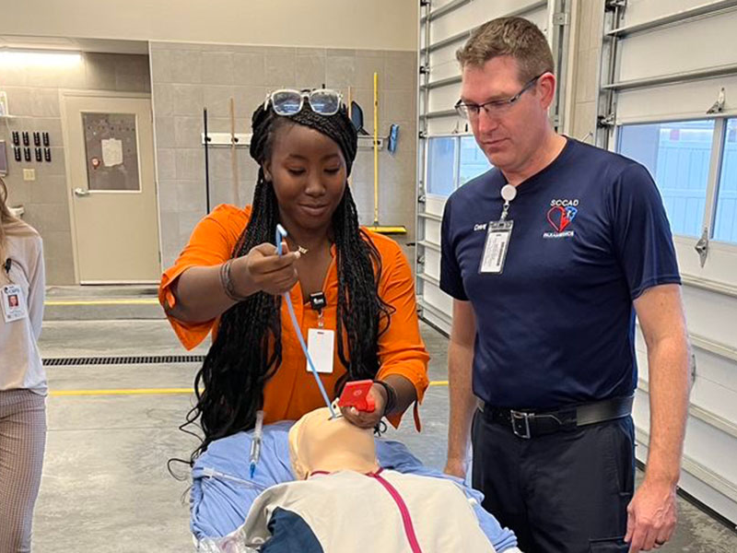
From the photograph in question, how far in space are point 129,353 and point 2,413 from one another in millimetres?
3295

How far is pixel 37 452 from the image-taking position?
2.22 m

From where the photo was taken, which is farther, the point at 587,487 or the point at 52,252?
the point at 52,252

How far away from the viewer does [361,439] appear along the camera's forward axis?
1280 millimetres

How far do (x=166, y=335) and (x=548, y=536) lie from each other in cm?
494

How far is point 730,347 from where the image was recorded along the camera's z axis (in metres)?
2.83

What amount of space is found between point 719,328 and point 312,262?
2.27m

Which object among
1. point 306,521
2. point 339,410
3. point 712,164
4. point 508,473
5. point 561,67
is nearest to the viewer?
point 306,521

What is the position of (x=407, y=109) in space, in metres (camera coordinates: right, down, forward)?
(0.42, -1.78, 6.75)

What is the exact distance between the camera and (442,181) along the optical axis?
20.4 ft

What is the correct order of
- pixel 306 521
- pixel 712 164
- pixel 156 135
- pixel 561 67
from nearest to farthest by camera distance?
pixel 306 521 < pixel 712 164 < pixel 561 67 < pixel 156 135

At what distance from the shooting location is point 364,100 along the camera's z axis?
6651mm

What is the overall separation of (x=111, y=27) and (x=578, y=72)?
4.54m

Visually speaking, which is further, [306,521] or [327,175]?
[327,175]

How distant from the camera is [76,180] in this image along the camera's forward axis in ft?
23.1

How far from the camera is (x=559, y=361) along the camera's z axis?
1.48m

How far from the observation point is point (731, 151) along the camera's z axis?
2832mm

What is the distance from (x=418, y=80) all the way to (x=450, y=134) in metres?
0.85

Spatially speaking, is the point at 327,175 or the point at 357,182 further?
the point at 357,182

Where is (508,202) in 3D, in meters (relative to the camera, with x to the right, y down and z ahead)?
(0.35, -0.19, 1.58)

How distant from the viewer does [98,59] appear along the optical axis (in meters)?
6.88

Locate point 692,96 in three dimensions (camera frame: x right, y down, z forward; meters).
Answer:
(1.54, -0.86, 2.99)

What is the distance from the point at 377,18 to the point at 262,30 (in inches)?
46.6
